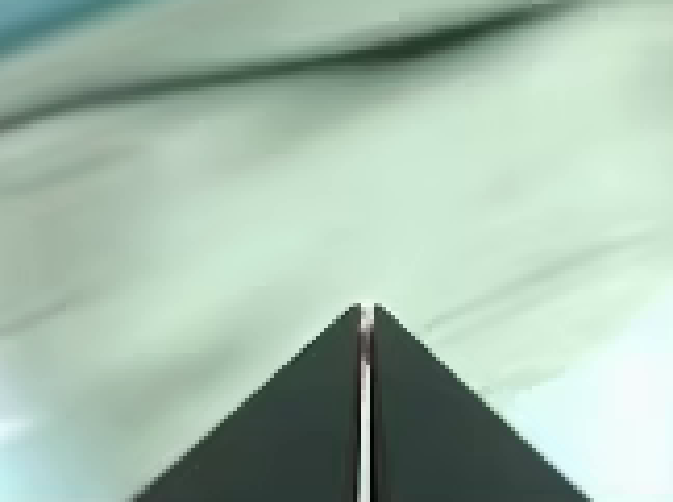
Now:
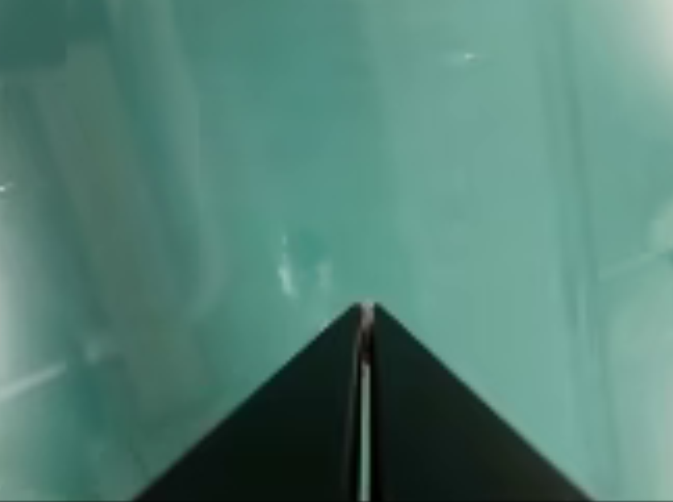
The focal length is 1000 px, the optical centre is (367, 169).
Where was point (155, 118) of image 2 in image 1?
out of view
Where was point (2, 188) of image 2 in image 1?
out of view
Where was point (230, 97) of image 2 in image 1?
out of view
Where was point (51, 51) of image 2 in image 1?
out of view
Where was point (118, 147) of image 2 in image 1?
out of view
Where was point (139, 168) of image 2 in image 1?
out of view
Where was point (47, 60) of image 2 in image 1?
out of view
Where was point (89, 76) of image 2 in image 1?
out of view
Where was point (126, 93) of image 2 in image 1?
out of view
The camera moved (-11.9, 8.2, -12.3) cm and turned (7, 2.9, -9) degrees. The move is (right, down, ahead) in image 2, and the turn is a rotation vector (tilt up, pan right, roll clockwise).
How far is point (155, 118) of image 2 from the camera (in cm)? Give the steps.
In image 1: out of view, so can't triangulate
Depth by eye ≈ 35.0 cm
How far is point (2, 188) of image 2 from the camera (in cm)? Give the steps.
In image 1: out of view, so can't triangulate
Depth by eye ≈ 33.9 cm
